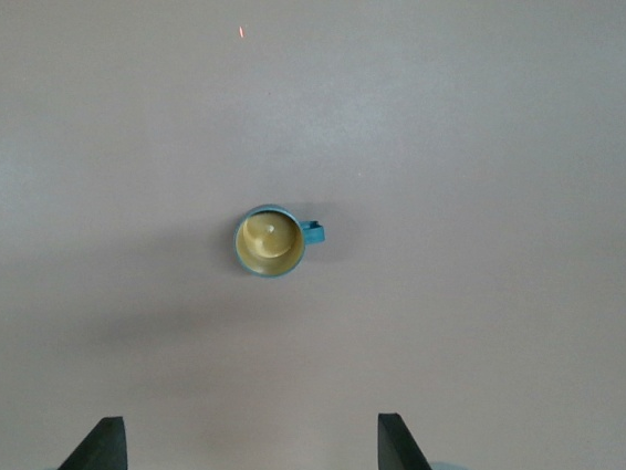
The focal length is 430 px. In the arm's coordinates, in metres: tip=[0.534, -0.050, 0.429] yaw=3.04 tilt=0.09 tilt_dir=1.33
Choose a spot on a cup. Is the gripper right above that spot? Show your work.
Cup: at (271, 240)
Going straight down, the gripper lands at: (273, 246)
Offset right in the image ~ -0.002 m
Offset up in the image ~ 0.008 m
Image right, in the arm's axes = (cos(yaw), sin(yaw)) = (cos(3.04), sin(3.04)) = (-0.995, 0.101)
Image up, in the arm's axes = (-sin(yaw), cos(yaw)) = (-0.101, -0.995)
Move = offset right * image right + offset up * image up = -0.002 * (-0.995, 0.101) + 0.008 * (-0.101, -0.995) = (0.001, -0.008) m
Goal = tip + move = (0.534, -0.050) + (0.001, -0.008) = (0.535, -0.058) m
Distance to move = sqrt(0.001**2 + (-0.008)**2) = 0.008 m
Lined up (within 0.02 m)? 0.008 < 0.02, so yes
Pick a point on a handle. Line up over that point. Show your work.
Handle: at (313, 231)
Going straight down, the gripper lands at: (273, 246)
Offset right in the image ~ 0.049 m
Offset up in the image ~ 0.028 m
Image right, in the arm's axes = (cos(yaw), sin(yaw)) = (cos(3.04), sin(3.04)) = (-0.995, 0.101)
Image up, in the arm's axes = (-sin(yaw), cos(yaw)) = (-0.101, -0.995)
Move = offset right * image right + offset up * image up = 0.049 * (-0.995, 0.101) + 0.028 * (-0.101, -0.995) = (-0.052, -0.023) m
Goal = tip + move = (0.534, -0.050) + (-0.052, -0.023) = (0.482, -0.073) m
Distance to move = sqrt((-0.052)**2 + (-0.023)**2) = 0.057 m
Lined up before the move (within 0.02 m)? 0.057 >= 0.02, so no
